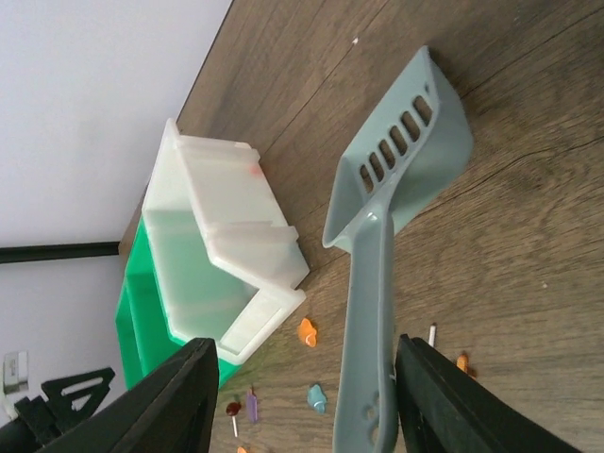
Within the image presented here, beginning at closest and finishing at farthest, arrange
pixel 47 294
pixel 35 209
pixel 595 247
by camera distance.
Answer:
pixel 595 247 → pixel 35 209 → pixel 47 294

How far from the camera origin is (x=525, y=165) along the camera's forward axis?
6.33 inches

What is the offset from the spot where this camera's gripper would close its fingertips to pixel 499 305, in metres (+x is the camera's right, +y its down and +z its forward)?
(0.092, 0.003, 0.077)

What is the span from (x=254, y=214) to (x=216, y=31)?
0.899 feet

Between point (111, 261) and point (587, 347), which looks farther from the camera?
point (111, 261)

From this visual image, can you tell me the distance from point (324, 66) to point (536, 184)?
0.168 metres

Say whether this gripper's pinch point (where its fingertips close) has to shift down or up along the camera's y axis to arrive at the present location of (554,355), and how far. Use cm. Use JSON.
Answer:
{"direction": "down", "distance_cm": 2.0}

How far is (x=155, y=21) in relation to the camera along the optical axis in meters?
0.404

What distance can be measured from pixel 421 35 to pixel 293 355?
0.826 feet

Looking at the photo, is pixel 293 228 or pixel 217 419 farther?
pixel 217 419

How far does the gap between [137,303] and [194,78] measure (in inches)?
11.92

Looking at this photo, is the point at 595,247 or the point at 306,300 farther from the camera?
the point at 306,300

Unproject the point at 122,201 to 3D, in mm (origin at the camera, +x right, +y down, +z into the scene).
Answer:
(-367, -51, 756)

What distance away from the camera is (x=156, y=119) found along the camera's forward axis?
21.76 inches

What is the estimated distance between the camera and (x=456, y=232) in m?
0.188

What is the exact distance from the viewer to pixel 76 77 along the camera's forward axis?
0.444 meters

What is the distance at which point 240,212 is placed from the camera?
0.282m

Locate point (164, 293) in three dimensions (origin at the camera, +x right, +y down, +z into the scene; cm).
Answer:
(-12.1, 6.0, 32.8)

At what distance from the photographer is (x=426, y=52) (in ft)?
0.622

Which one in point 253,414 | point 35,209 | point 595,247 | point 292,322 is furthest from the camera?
point 35,209

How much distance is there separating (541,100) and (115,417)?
0.603 ft

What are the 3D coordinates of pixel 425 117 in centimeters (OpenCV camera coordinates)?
(6.5, -5.7, 19.2)

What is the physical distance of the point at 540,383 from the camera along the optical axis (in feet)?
0.523

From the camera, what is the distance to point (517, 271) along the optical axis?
0.165 metres

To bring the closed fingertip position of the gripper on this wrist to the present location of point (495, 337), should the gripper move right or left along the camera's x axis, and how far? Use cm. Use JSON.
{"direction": "right", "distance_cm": 9.2}

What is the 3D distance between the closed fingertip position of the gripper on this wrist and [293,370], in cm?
23.3

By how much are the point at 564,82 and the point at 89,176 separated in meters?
0.687
